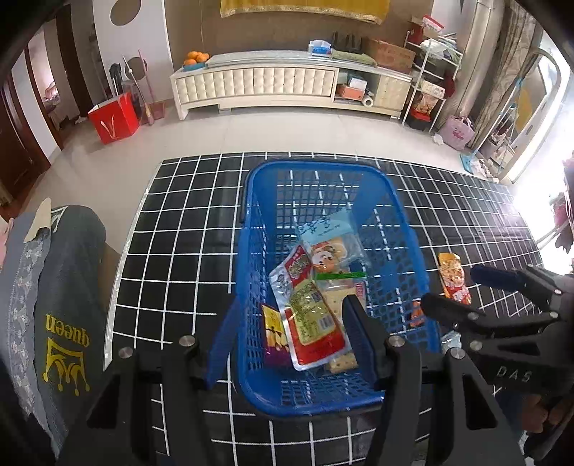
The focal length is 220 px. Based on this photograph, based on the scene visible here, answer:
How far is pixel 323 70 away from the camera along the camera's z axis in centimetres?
111.4

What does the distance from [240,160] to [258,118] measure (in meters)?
1.079

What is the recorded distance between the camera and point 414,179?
1.448ft

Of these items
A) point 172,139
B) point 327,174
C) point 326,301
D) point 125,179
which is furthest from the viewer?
point 172,139

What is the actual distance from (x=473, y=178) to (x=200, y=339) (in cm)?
75.8

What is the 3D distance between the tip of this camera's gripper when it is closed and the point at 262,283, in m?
0.146

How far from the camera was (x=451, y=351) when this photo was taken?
0.060 m

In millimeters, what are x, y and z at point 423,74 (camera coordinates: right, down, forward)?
(959, -1192, 1023)

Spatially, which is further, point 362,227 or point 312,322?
point 362,227

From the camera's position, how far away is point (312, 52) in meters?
1.064

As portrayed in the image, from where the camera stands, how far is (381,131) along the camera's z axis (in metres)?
1.327

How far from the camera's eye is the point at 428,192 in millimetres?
422

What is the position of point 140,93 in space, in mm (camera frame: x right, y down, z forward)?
(-1232, -1207, 1186)

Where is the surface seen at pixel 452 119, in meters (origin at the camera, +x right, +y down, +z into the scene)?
(1.313, -0.973, 1.210)

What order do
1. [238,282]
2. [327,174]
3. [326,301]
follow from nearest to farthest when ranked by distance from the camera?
[238,282]
[326,301]
[327,174]

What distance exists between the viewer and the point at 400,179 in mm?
434

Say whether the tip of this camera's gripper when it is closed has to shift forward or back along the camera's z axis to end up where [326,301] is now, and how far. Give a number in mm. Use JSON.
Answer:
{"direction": "forward", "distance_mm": 110}

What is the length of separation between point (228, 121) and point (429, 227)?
137.6 cm

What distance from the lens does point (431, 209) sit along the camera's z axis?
39.6cm

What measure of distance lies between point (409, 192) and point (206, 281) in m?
0.429

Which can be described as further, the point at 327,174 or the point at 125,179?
the point at 125,179

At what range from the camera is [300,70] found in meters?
1.108

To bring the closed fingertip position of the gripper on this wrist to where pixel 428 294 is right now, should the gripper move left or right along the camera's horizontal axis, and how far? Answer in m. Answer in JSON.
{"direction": "right", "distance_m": 0.094}

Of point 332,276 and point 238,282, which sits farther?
point 332,276

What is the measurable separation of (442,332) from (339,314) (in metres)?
0.201

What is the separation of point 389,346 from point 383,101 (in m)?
1.784

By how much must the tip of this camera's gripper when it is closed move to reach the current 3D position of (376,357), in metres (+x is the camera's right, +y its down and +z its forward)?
(0.032, 0.008, -0.063)
